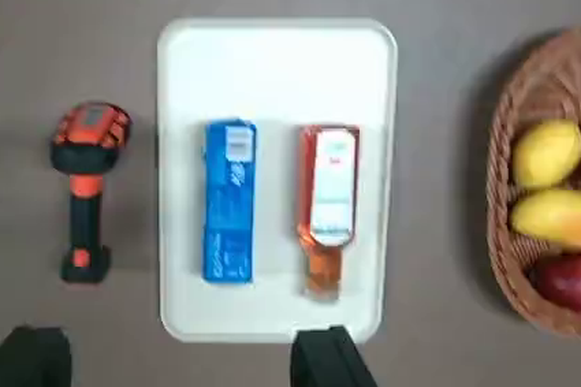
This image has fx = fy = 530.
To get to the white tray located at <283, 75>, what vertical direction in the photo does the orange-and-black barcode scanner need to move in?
Up
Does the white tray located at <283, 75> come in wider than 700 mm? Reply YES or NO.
NO
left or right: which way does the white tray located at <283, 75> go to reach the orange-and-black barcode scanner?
Left
